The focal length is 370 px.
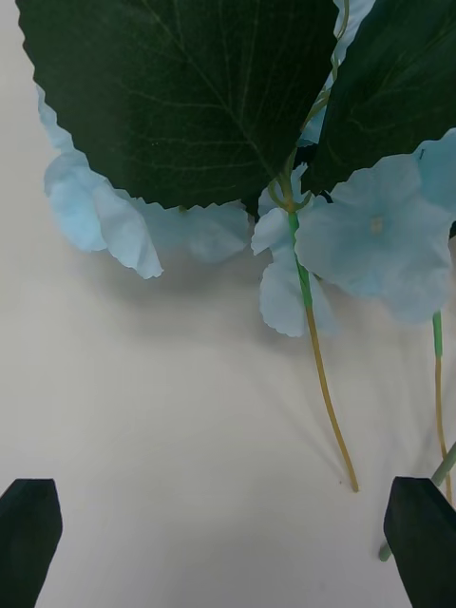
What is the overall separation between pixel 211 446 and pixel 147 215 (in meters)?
0.13

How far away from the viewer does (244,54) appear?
10.5cm

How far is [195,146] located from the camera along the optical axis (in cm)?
11.8

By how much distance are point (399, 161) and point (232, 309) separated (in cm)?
11.4

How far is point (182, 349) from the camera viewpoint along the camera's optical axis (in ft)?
0.68

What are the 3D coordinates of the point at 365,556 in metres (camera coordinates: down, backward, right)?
(0.163, -0.238, 0.090)

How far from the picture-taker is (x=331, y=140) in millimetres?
121

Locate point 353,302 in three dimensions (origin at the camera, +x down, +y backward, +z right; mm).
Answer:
(-1, -223, 77)

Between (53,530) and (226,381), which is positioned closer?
(53,530)

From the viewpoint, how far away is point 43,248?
0.619 ft

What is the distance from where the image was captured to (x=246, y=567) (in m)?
0.22

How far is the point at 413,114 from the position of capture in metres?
0.10

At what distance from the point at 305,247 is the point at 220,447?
13.2cm

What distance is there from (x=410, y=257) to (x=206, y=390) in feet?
0.42

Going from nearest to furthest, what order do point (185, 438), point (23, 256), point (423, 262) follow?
point (423, 262), point (23, 256), point (185, 438)

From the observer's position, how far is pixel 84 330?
0.642 ft

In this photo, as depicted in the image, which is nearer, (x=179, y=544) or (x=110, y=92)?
(x=110, y=92)

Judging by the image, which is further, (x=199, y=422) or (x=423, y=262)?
(x=199, y=422)

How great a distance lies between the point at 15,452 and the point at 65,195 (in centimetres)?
14.0

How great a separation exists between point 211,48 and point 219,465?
0.20m

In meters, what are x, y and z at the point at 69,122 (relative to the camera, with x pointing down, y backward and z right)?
(-0.053, -0.107, -0.045)

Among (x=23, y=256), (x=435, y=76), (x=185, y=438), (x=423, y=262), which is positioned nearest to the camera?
(x=435, y=76)

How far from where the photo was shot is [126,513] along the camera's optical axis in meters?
0.21
